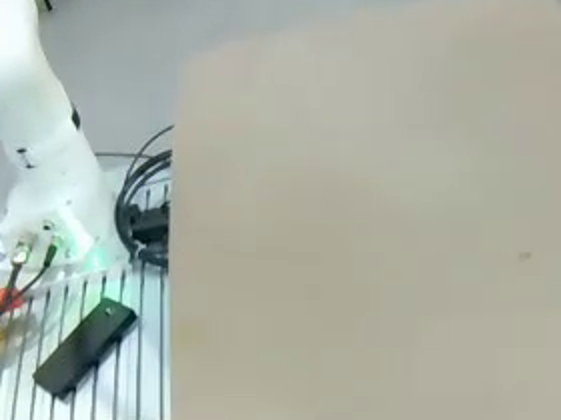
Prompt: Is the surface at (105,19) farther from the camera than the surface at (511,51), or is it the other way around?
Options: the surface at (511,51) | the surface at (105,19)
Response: the surface at (105,19)

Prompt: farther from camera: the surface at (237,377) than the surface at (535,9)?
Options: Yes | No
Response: No

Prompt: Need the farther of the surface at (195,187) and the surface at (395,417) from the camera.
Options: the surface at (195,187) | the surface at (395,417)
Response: the surface at (195,187)

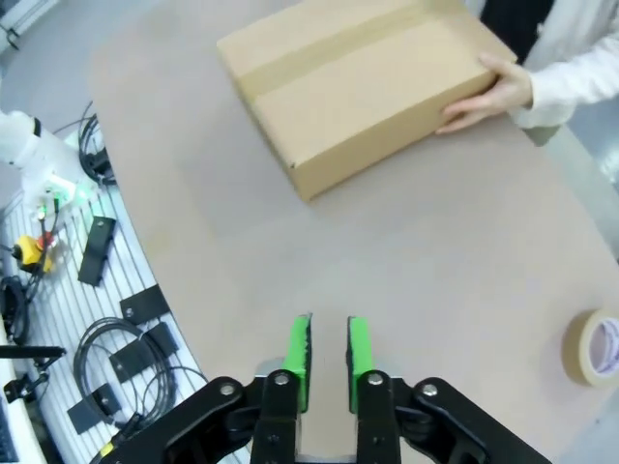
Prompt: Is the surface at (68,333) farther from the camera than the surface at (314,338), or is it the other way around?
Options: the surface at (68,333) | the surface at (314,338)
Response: the surface at (68,333)

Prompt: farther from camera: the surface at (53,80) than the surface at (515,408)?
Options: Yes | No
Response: Yes

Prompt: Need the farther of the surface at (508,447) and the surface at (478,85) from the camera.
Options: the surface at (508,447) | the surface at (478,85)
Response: the surface at (478,85)

